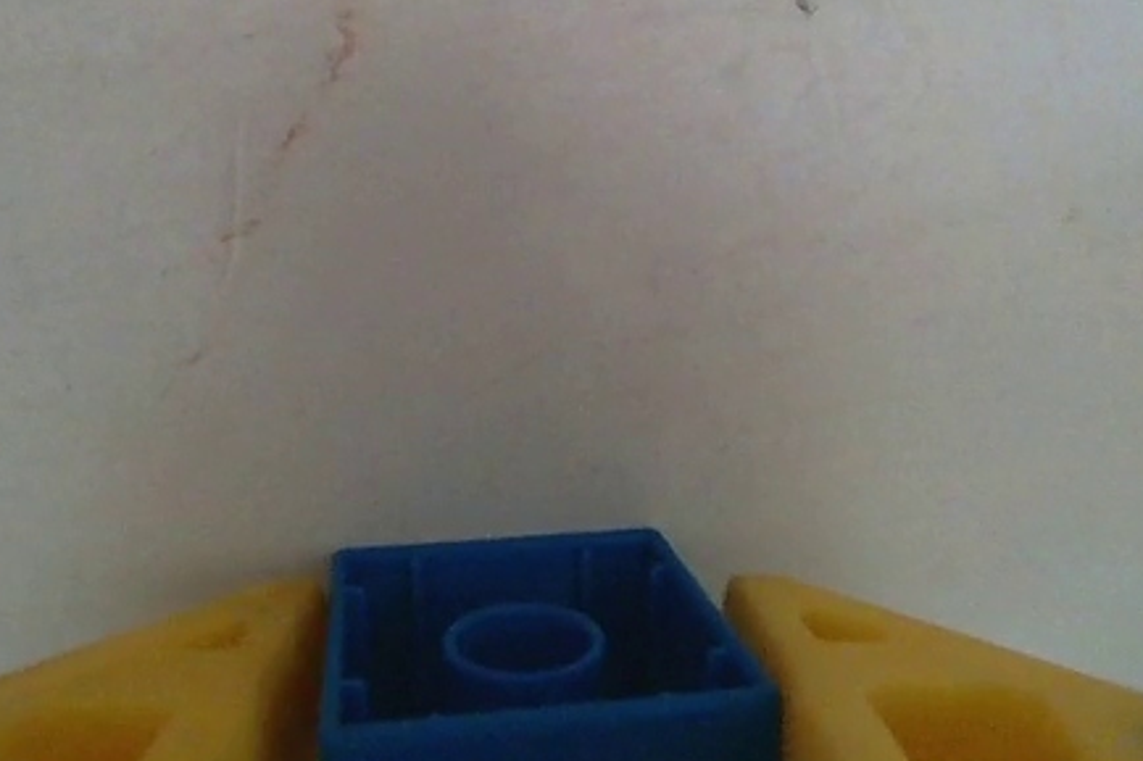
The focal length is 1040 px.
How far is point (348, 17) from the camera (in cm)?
9.3
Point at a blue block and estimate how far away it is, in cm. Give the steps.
Position in the image: (549, 709)
Opposite edges: (322, 704), (778, 704)
Span in pixels = 778 - 322 = 456 px
Actual span ≈ 3.1 cm
Depth = focal length * actual span / span in pixels = 1040 * 3.1 / 456 = 7.1 cm
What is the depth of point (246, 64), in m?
0.092
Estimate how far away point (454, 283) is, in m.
0.096
